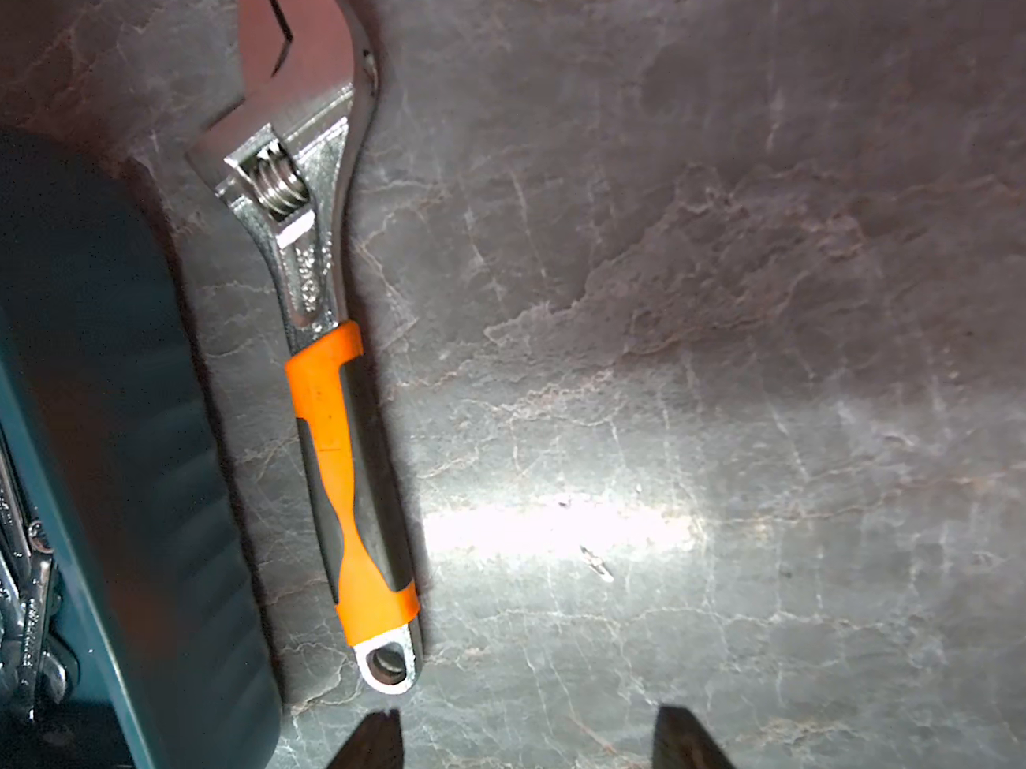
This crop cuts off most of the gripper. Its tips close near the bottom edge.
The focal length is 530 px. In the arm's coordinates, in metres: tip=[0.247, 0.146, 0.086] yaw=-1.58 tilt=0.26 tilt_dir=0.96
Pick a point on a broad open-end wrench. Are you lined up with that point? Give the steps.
Broad open-end wrench: at (274, 156)
Spot straight below the gripper: (577, 534)
Gap right in the image ≈ -0.080 m
Gap up in the image ≈ 0.100 m
Image right, in the arm's axes = (cos(yaw), sin(yaw)) = (cos(-1.58), sin(-1.58)) = (-0.009, -1.000)
Image up, in the arm's axes = (-sin(yaw), cos(yaw)) = (1.000, -0.009)
Move = gap right × image right + gap up × image up = -0.080 × (-0.009, -1.000) + 0.100 × (1.000, -0.009) = (0.101, 0.079) m
New position = tip + move = (0.247, 0.146) + (0.101, 0.079) = (0.348, 0.225) m
Length of the move = √(0.101² + 0.079²) = 0.128 m
Lined up (within 0.02 m)? 0.128 ≥ 0.02, so no
